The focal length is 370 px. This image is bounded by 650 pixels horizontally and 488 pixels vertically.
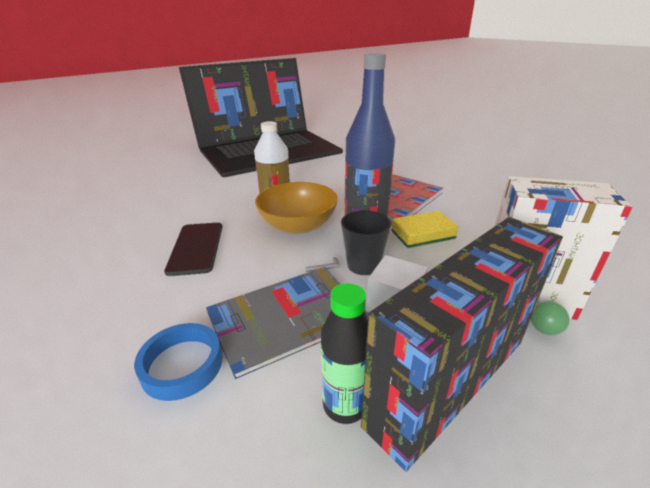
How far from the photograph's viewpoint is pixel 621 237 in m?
0.66

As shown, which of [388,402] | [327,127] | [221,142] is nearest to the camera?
[388,402]

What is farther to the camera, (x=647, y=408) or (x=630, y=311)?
(x=630, y=311)

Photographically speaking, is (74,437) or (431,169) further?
(431,169)

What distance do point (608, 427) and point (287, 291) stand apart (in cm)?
39.5

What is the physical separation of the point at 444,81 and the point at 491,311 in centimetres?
203.5

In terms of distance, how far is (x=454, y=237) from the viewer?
665mm

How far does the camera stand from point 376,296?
1.590ft

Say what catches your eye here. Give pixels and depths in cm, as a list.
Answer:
- bottle (271, 158): 71.5 cm
- box (450, 335): 26.4 cm
- cup (365, 246): 54.1 cm
- phone (194, 250): 63.4 cm

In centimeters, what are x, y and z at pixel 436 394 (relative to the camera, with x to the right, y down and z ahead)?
(9.0, 12.1, 29.8)

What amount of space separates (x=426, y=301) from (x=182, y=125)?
4.248ft

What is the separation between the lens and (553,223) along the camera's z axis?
43.1 centimetres

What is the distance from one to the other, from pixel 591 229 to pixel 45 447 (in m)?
0.62

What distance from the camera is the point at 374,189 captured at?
57.4 cm

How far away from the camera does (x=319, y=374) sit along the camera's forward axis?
1.397 ft

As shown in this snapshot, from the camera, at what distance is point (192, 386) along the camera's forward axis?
39.9 cm

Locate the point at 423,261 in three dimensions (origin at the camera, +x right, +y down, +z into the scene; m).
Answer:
(0.164, 0.029, 0.611)

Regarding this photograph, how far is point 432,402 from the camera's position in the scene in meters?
0.30
